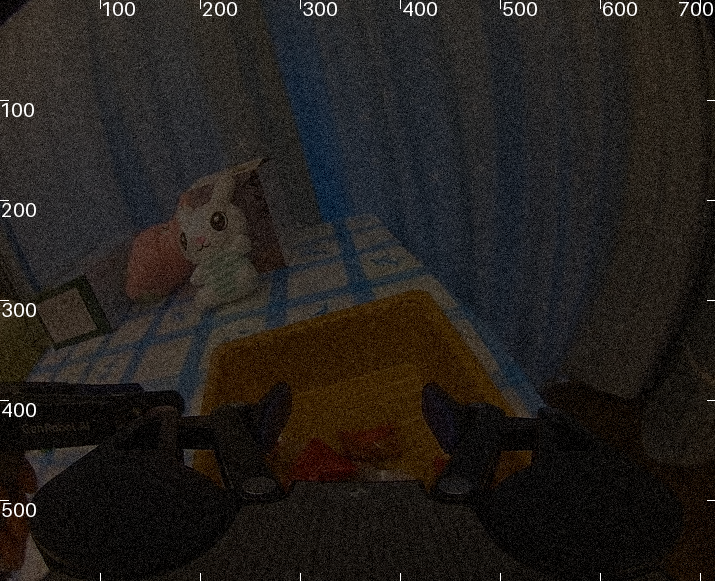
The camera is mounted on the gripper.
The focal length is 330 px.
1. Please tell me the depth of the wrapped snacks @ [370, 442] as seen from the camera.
25.4 cm.
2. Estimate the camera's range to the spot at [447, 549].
4.0 cm.
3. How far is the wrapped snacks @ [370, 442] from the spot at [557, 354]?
96.3 cm.
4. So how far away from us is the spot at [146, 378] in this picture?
38.1 cm.
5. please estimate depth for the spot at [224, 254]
46.2 cm.
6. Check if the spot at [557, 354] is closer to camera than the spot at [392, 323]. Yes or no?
No.
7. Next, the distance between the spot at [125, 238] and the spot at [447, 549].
79.5 cm.
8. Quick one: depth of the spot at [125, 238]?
60.7 cm.
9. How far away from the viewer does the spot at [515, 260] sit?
75.7 cm.
